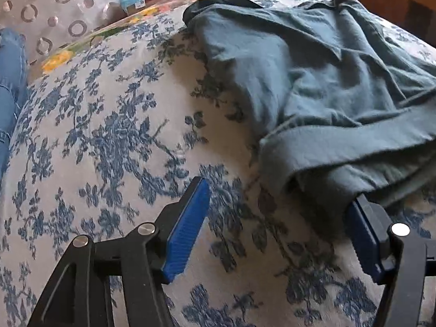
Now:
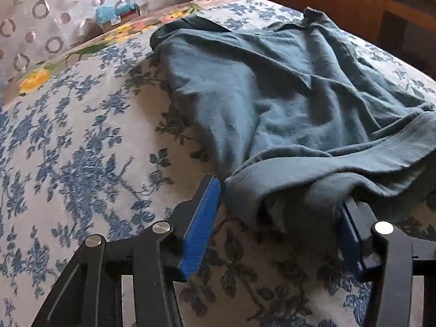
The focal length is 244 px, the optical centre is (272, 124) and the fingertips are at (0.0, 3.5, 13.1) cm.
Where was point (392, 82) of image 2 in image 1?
[417, 58]
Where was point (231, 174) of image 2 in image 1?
[266, 135]
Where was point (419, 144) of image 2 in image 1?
out of view
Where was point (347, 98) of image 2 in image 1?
[375, 68]
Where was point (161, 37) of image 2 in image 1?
[195, 11]
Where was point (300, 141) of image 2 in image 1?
[331, 102]
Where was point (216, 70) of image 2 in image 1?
[250, 40]
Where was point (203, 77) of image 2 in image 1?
[238, 46]
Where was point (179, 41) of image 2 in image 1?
[213, 15]
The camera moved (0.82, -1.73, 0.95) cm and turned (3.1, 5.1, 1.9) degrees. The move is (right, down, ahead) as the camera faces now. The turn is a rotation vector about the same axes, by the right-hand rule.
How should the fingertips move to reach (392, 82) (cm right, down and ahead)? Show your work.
Same point in image 1: (417, 58)
Lens distortion: too large to triangulate
Estimated depth ≈ 22.0 cm
Right of the camera ≈ 11.9 cm
Down from the camera ≈ -4.2 cm
From the fingertips = (right, down, depth) − fingertips = (11.9, -4.2, 22.0) − (0.0, 3.5, 13.1) = (11.9, -7.7, 8.9) cm
Between the fingers? no
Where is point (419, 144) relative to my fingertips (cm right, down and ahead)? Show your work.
Same point in image 1: out of view, so can't triangulate
Estimated depth ≈ 14.5 cm
Right of the camera ≈ 10.0 cm
Down from the camera ≈ 1.4 cm
From the fingertips = (right, down, depth) − fingertips = (10.0, 1.4, 14.5) − (0.0, 3.5, 13.1) = (10.0, -2.1, 1.4) cm
Between the fingers? no
